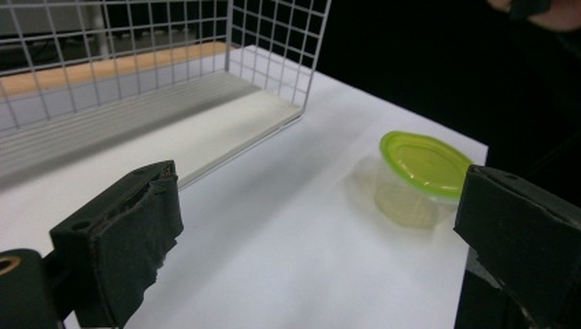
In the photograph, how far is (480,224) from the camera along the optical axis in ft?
0.275

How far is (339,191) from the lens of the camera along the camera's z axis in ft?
1.057

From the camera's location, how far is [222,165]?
0.317 meters

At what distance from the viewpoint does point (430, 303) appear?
23.3 centimetres

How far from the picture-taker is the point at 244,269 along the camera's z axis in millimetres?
228

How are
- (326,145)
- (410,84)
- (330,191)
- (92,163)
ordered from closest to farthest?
(92,163) < (330,191) < (326,145) < (410,84)

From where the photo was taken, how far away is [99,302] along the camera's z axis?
6.1 cm

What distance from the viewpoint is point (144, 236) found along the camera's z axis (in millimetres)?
76

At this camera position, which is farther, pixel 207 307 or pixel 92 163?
pixel 92 163

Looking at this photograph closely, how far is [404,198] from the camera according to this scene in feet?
0.947

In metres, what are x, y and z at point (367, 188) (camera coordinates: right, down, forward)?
(0.089, 0.028, 0.334)

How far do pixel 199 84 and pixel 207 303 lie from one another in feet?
1.042

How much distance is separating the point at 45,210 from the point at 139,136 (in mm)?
112

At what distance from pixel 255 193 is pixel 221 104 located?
0.156 m

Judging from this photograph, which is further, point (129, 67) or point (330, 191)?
point (129, 67)

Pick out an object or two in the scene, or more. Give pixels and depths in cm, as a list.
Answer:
- tub [419,177]: 26.6 cm

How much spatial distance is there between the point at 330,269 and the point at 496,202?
0.597 ft

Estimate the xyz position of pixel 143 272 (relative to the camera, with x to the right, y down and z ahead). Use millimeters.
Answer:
(-38, 28, 76)
